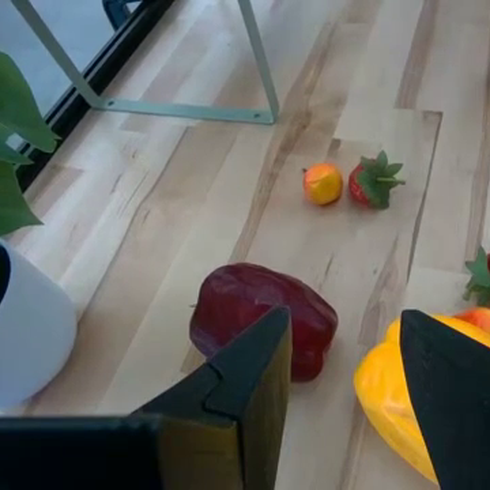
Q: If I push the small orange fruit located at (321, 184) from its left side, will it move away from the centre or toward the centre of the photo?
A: away from the centre
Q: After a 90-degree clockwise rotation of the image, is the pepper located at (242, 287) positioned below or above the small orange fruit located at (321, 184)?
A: above
